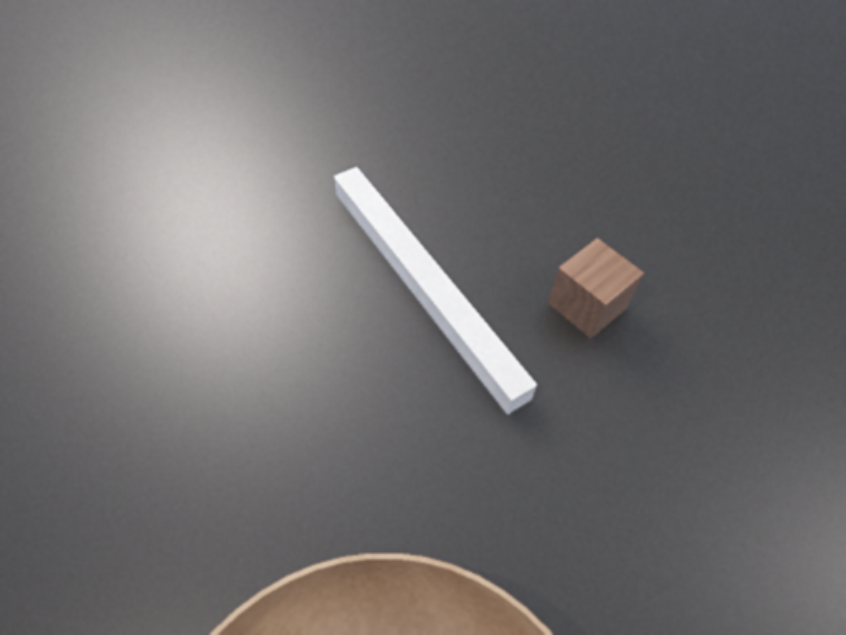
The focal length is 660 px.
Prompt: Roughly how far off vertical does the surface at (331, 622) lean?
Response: 45 degrees

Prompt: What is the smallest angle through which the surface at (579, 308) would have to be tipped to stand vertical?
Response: 0 degrees

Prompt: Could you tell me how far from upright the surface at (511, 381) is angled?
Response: 89 degrees

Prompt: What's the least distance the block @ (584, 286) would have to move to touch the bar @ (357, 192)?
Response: 4cm

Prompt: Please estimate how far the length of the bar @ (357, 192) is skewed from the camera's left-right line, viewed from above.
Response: 57 degrees

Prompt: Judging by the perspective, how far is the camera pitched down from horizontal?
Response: 55 degrees

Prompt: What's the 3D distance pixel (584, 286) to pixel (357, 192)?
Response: 14cm

